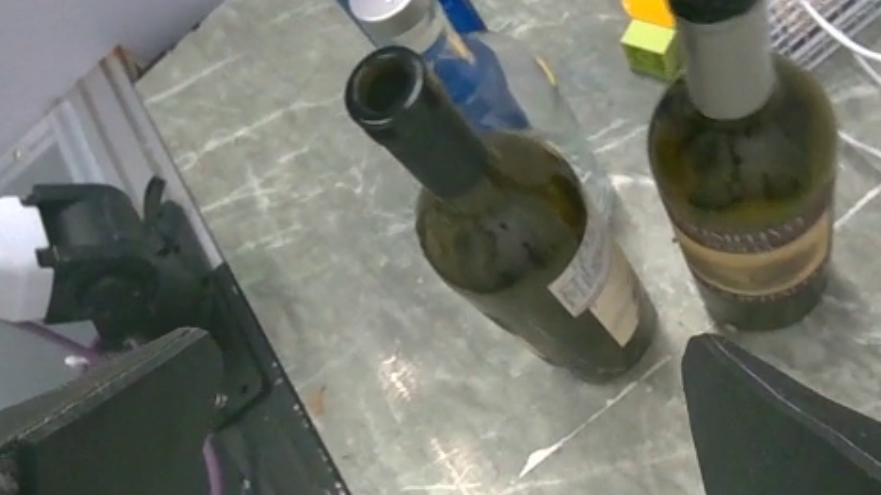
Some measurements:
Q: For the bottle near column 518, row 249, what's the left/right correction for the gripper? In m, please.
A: 0.022 to the right
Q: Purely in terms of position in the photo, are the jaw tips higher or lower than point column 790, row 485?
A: higher
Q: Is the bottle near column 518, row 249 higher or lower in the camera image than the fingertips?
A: higher
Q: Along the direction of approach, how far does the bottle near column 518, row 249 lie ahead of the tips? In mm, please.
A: 128
